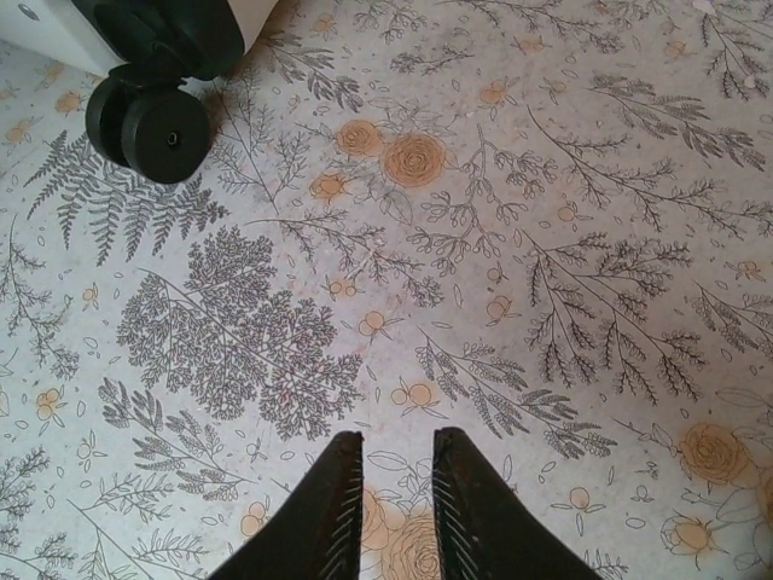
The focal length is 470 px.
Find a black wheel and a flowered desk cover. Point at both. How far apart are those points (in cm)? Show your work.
Black wheel: at (164, 135), depth: about 27.5 cm
Flowered desk cover: at (484, 216), depth: about 27.1 cm
Offset across the image: about 19.4 cm
Depth offset = 27.5 - 27.1 = 0.4 cm
Distance = sqrt(offset across the image^2 + depth offset^2) = sqrt(19.4^2 + 0.4^2) = 19.4 cm
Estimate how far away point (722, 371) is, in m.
0.227
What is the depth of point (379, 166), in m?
0.291
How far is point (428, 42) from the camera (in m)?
0.318
